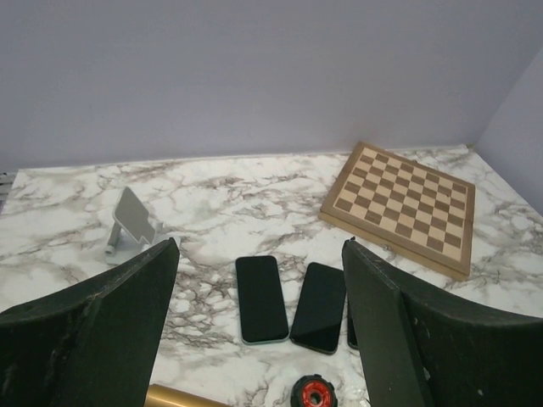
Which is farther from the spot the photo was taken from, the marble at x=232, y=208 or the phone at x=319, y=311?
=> marble
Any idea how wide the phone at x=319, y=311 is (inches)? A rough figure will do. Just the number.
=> 3
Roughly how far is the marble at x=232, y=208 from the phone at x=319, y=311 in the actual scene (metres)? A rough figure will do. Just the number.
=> 0.26
